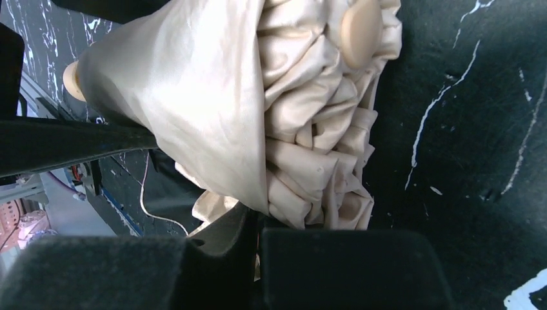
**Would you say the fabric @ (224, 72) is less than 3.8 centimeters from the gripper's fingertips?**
no

